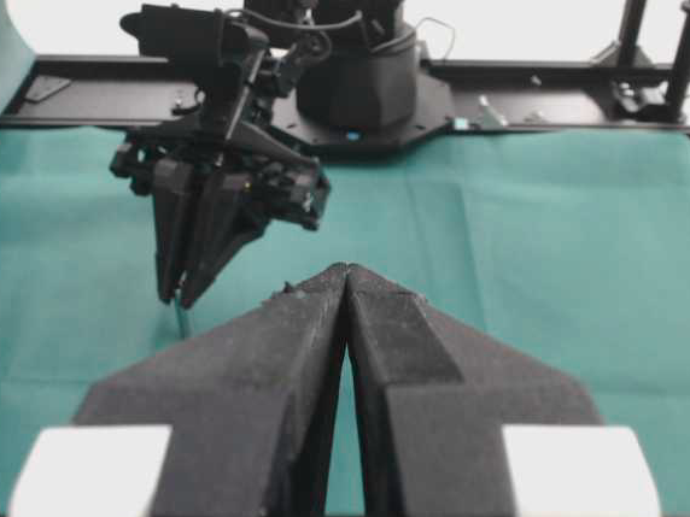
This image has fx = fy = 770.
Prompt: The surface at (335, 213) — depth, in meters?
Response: 0.615

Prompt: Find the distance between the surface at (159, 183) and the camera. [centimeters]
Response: 41.2

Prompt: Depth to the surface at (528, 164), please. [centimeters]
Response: 67.3

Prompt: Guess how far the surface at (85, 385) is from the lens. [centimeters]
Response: 47.6

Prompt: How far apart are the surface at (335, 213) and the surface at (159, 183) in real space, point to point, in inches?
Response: 8.8

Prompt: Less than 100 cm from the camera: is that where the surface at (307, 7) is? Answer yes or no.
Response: Yes

